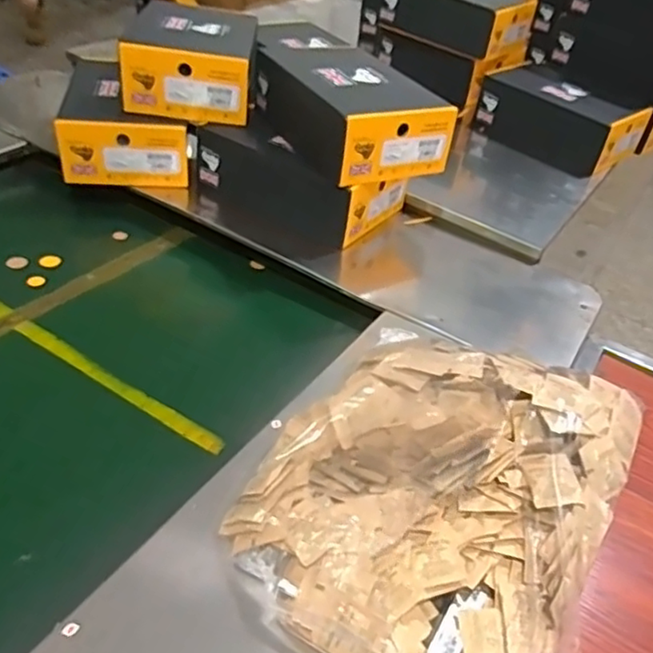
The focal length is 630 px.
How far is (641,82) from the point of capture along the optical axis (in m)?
1.40

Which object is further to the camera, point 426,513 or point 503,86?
point 503,86

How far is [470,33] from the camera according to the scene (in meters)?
1.55

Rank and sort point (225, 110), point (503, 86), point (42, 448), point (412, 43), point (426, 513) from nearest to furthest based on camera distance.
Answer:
1. point (426, 513)
2. point (42, 448)
3. point (225, 110)
4. point (503, 86)
5. point (412, 43)

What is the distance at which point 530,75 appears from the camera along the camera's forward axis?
1.44m

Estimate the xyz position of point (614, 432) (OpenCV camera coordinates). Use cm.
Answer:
(30.7, 11.3, 65.2)

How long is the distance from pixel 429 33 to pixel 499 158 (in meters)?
0.39

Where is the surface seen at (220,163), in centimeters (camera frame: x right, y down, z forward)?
(-18.0, -27.9, 110.8)

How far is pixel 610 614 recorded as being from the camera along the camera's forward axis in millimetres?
586

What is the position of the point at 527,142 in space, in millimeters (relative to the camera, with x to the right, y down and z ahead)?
(445, -404, 1381)

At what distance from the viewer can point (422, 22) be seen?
5.139ft

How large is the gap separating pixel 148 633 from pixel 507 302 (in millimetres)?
736

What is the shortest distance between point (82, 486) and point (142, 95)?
2.192 ft

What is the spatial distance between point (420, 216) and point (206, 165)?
1.273 feet

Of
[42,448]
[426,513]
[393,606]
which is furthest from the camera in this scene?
[42,448]

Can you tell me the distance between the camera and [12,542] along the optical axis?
635 mm

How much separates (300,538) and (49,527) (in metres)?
0.27

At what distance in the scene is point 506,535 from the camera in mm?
589

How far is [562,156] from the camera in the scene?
1.33 m

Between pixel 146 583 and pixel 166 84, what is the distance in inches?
31.49

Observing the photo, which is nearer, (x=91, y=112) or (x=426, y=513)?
(x=426, y=513)

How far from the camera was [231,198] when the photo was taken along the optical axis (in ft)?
3.67

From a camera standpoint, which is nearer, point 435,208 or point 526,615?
point 526,615
